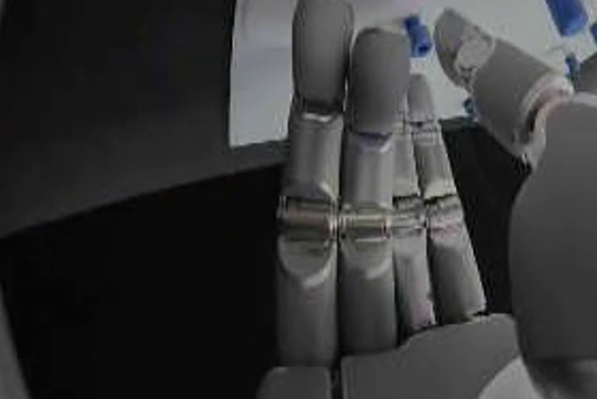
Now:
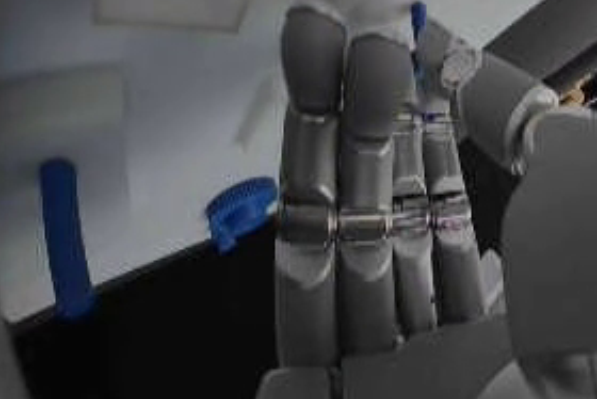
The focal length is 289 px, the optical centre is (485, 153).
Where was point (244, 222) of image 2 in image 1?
hidden
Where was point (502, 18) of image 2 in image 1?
out of view
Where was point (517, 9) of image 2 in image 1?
out of view
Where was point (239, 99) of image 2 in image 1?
out of view
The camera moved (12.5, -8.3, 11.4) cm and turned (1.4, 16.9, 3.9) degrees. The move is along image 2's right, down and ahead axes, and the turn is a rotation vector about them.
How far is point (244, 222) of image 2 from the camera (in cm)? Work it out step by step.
Same point in image 1: hidden, so can't triangulate
Depth ≈ 18.2 cm
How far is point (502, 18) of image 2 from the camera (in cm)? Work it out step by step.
Same point in image 1: out of view, so can't triangulate
Depth ≈ 21.7 cm
